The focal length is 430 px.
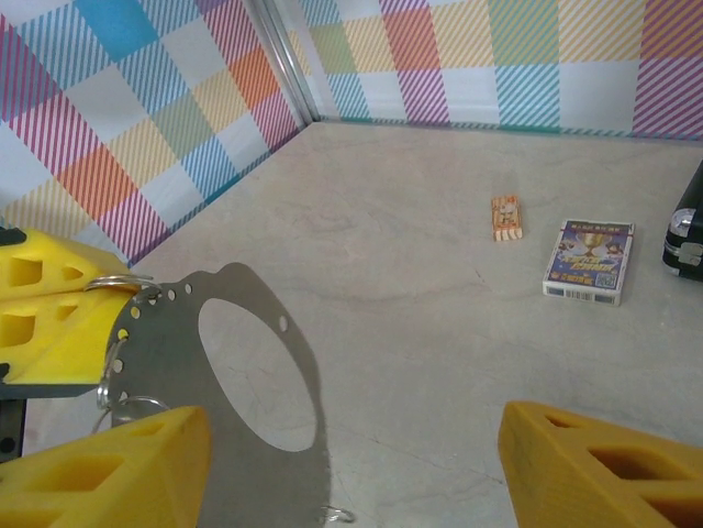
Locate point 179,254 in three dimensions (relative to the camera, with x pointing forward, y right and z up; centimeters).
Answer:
(67.3, -26.0, 1.7)

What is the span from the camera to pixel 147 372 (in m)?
0.143

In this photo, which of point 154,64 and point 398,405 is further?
point 154,64

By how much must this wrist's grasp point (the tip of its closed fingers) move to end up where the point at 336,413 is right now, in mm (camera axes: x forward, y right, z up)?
(283, -10, -93)

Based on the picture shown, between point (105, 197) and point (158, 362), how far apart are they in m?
0.656

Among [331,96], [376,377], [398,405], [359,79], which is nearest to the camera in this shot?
[398,405]

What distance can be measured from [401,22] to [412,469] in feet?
1.998

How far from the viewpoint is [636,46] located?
0.473 m

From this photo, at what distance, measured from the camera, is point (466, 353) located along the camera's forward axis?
1.230 feet

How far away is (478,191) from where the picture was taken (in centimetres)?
53.3

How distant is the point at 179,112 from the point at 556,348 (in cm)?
69.3

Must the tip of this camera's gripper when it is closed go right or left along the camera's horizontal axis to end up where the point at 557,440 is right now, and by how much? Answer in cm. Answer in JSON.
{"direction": "right", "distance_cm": 3.3}

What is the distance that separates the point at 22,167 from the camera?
609 mm

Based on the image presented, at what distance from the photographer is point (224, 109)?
803 millimetres

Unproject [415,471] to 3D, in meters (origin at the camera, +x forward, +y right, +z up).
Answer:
(0.318, 0.051, -0.152)

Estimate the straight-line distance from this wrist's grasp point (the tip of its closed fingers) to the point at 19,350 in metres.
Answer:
0.106

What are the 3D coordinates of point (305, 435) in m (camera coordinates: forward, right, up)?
(0.370, -0.035, -0.145)

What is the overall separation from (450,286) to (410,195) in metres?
0.183

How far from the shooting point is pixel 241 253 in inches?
24.16

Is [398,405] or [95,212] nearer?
[398,405]

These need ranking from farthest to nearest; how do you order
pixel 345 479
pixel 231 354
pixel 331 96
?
pixel 331 96, pixel 231 354, pixel 345 479

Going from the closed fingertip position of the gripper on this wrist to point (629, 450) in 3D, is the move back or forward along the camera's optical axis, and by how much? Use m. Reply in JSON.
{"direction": "back", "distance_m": 0.023}

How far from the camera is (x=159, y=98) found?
2.350 feet

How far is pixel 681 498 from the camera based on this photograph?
58mm

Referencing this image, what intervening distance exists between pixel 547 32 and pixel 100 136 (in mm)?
651

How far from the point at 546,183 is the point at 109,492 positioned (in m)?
0.531

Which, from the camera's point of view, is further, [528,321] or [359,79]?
[359,79]
